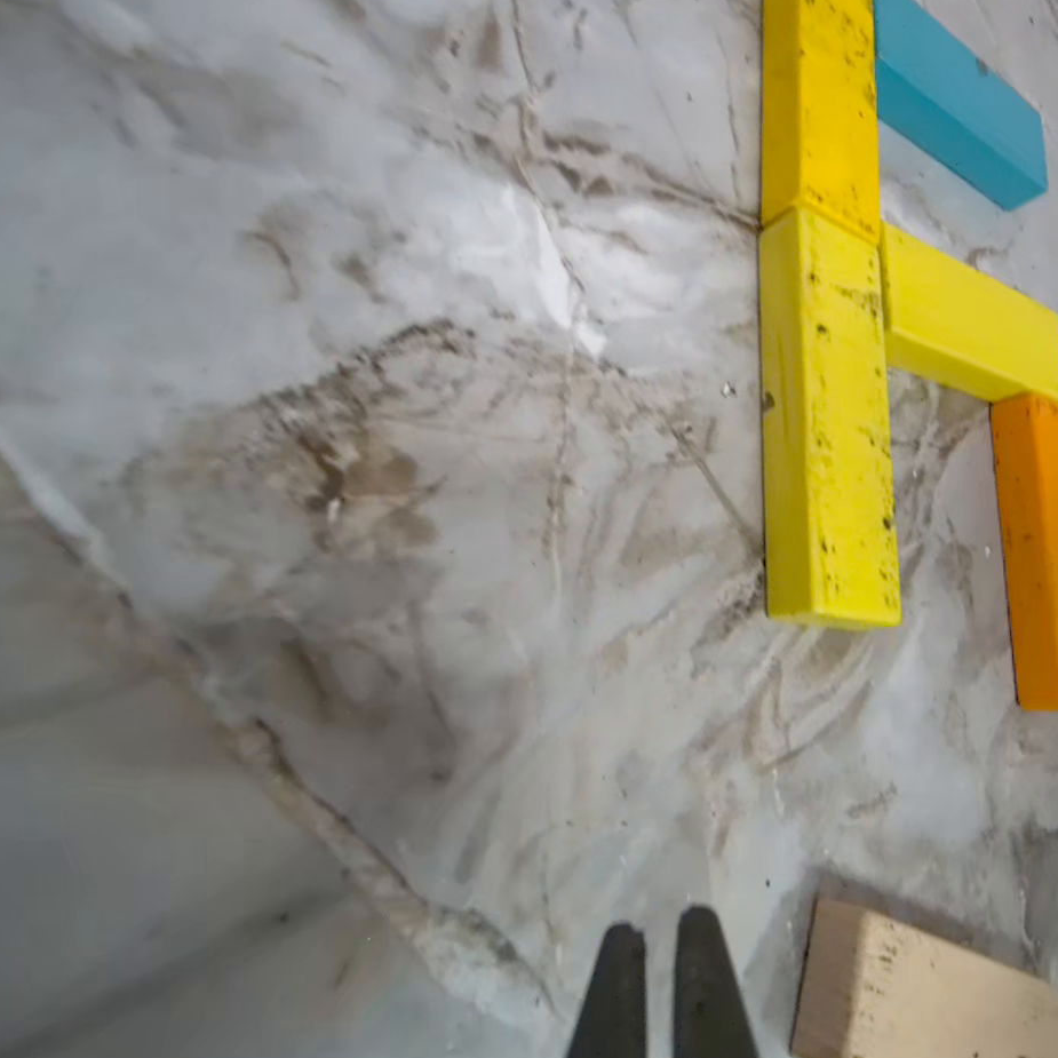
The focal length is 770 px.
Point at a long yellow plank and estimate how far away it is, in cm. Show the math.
Pixel: (825, 372)
Opposite edges: (823, 218), (834, 625)
Size in the image = sqrt((834 - 823)^2 + (625 - 218)^2) = 407 px
True size ≈ 8.9 cm
Depth = focal length * true size / size in the image = 770 * 8.9 / 407 = 16.8 cm
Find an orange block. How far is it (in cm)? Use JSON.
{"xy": [1053, 581], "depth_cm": 21.8}
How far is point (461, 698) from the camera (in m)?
0.127
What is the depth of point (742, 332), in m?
0.181
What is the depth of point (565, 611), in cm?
14.1
